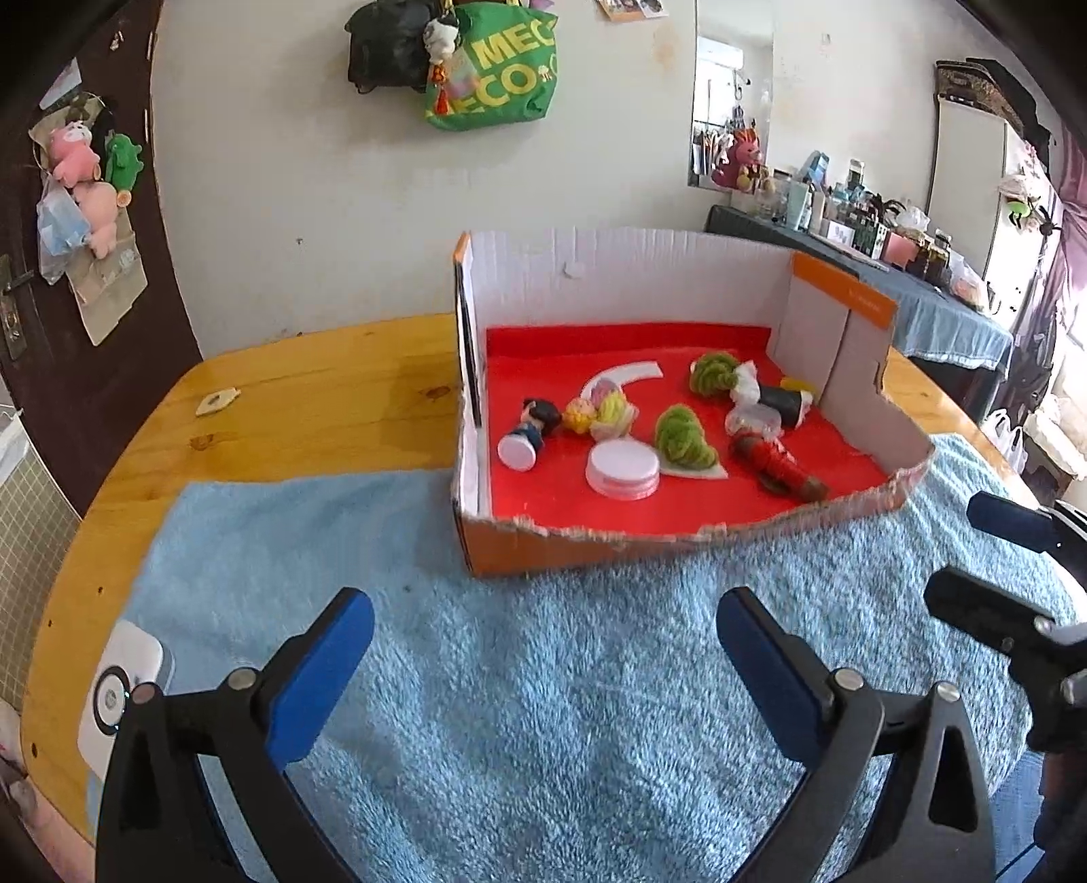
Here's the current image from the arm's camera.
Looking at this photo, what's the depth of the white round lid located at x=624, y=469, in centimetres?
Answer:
From where the picture was taken, the white round lid located at x=624, y=469 is about 21.4 centimetres away.
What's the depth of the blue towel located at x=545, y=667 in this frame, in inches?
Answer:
The depth of the blue towel located at x=545, y=667 is 6.1 inches.
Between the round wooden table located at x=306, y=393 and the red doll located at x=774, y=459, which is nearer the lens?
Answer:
Depth-wise, of the red doll located at x=774, y=459 and the round wooden table located at x=306, y=393, the nearer is the red doll.
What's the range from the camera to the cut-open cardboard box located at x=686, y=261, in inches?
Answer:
Looking through the camera, the cut-open cardboard box located at x=686, y=261 is about 11.5 inches away.
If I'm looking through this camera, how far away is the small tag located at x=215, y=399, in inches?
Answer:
Measured from the camera, the small tag located at x=215, y=399 is 12.7 inches away.
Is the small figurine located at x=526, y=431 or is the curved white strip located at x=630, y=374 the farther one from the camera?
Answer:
In this photo, of the small figurine located at x=526, y=431 and the curved white strip located at x=630, y=374, the more distant one is the curved white strip.
